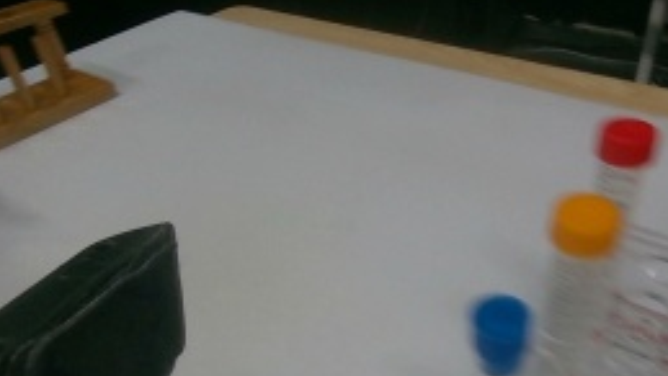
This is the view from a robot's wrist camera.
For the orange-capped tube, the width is 16 mm.
